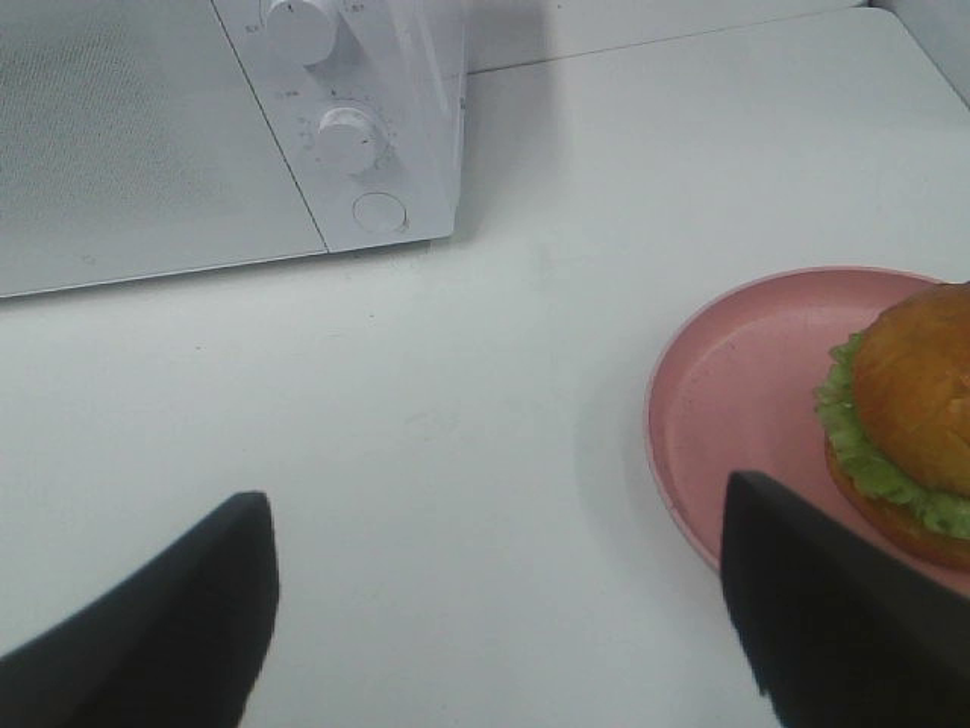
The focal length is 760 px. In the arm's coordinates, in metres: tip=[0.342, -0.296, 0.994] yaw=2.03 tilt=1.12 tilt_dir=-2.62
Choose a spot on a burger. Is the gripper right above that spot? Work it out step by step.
Burger: pixel (911, 423)
Where the gripper would land: below the picture
Error right in the picture: about 0.152 m
Error up in the picture: about 0.118 m
Picture right, in the arm's axes = (cos(yaw), sin(yaw)) = (cos(2.03), sin(2.03)) = (-0.443, 0.896)
Picture up, in the arm's axes = (-sin(yaw), cos(yaw)) = (-0.896, -0.443)
Move = error right * picture right + error up * picture up = 0.152 * (-0.443, 0.896) + 0.118 * (-0.896, -0.443) = (-0.173, 0.084) m
New position = tip + move = (0.342, -0.296) + (-0.173, 0.084) = (0.169, -0.212) m
Distance to move = sqrt((-0.173)^2 + 0.084^2) = 0.192 m
Lined up (within 0.02 m)? 0.192 >= 0.02, so no
